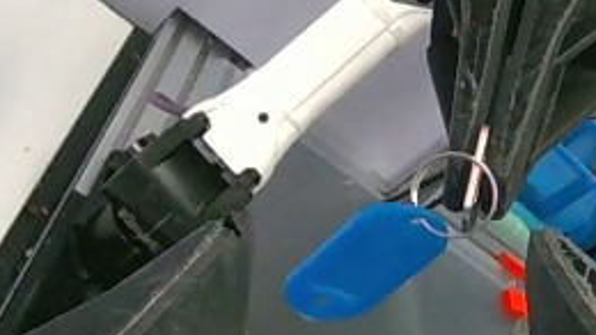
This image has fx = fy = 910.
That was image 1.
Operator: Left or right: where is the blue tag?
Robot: right
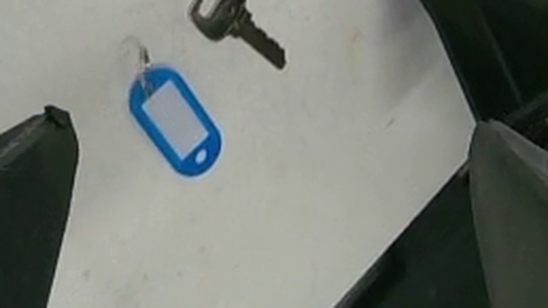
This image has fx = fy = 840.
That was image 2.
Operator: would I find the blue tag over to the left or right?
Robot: left
